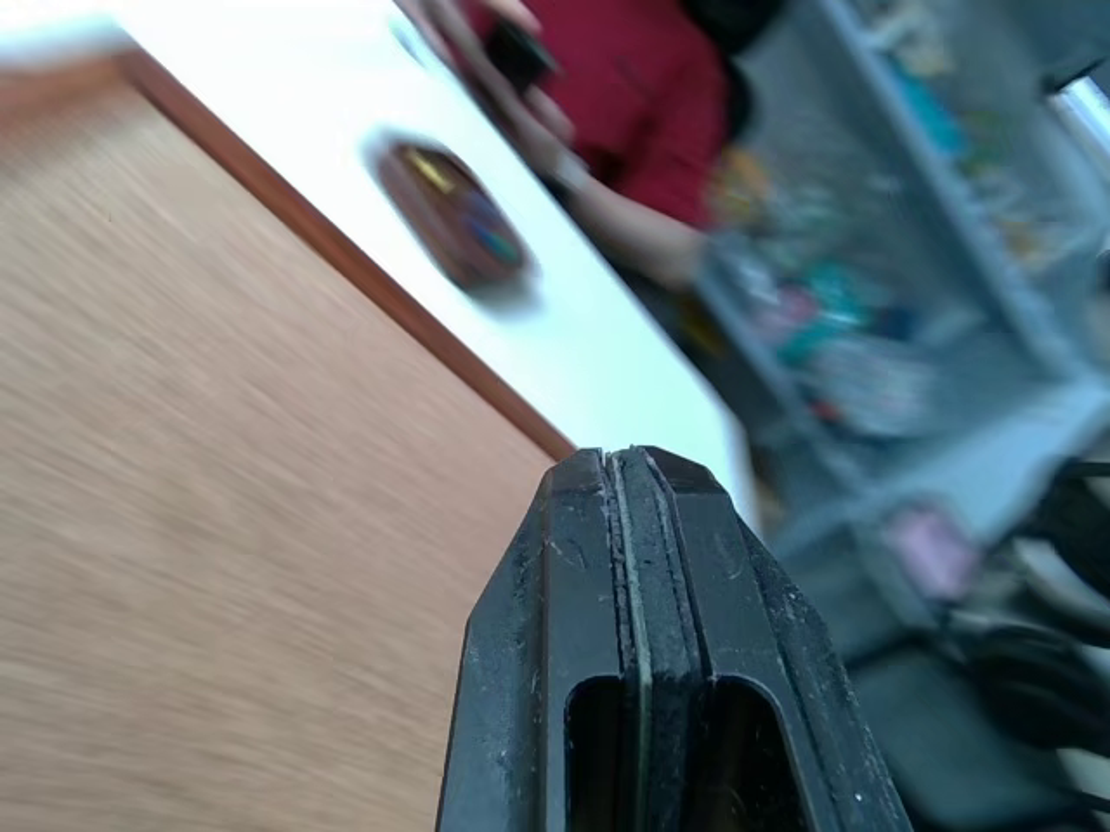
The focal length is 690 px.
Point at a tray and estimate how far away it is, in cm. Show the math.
Location: (455, 215)
Opposite edges: (396, 137), (503, 285)
Size in pixels = √((503 − 396)² + (285 − 137)²) = 183 px
Real size ≈ 8.2 cm
Depth = focal length × real size / size in pixels = 690 × 8.2 / 183 = 30.9 cm
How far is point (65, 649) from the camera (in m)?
0.106
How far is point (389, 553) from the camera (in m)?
0.174
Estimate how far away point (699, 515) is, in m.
0.072
